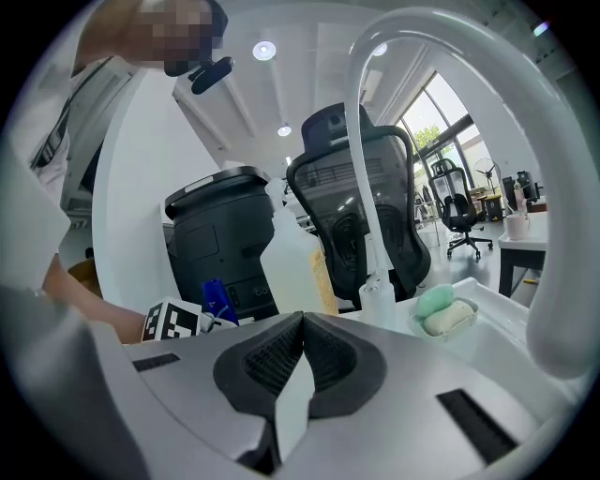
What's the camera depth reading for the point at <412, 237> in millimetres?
530 mm

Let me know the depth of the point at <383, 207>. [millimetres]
528 mm

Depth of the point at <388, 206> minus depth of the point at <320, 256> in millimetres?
311 mm

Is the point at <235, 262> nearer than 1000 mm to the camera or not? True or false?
true

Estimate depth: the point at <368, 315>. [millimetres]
200 mm

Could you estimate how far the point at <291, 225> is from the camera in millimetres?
198 mm

